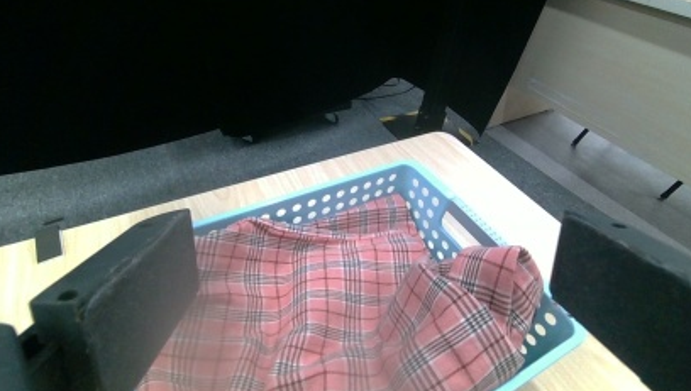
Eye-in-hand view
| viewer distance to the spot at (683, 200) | 1.55 m |
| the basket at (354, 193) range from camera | 0.36 m |
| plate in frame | no |
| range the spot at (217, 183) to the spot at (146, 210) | 1.03 m |
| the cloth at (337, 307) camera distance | 0.29 m |
